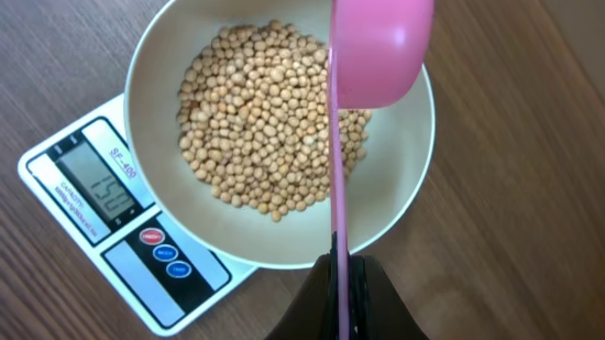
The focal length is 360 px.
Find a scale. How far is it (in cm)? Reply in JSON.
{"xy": [172, 277], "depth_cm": 23.8}
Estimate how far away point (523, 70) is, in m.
0.381
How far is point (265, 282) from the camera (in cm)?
27.4
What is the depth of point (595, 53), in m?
0.400
